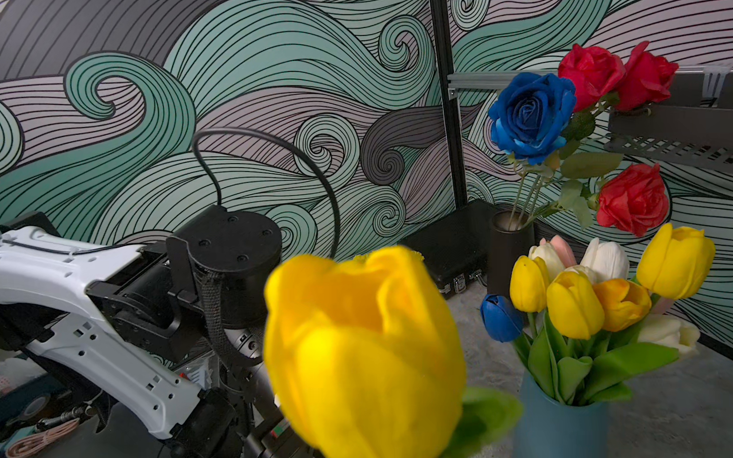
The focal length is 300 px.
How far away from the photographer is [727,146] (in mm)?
268

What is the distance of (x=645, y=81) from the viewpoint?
285mm

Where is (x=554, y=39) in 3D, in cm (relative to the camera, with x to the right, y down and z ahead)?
(34.9, -32.6, 52.4)

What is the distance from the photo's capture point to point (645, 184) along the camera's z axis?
0.29 m

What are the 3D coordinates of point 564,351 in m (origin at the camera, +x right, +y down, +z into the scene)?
(0.159, 0.091, 0.229)

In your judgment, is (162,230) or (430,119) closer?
(162,230)

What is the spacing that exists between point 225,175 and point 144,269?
41.6cm

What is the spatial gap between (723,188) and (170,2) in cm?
90.4

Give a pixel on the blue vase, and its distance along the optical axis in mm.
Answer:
(561, 440), 282 mm

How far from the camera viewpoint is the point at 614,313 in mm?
193

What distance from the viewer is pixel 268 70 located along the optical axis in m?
0.60

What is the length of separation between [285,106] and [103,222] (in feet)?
1.28

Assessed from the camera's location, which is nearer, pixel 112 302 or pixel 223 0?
pixel 112 302

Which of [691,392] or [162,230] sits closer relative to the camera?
[691,392]

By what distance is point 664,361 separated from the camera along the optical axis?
0.18 m

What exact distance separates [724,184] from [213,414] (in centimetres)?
80.5

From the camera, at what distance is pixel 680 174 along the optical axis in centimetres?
44.1

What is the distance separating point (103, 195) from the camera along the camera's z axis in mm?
565
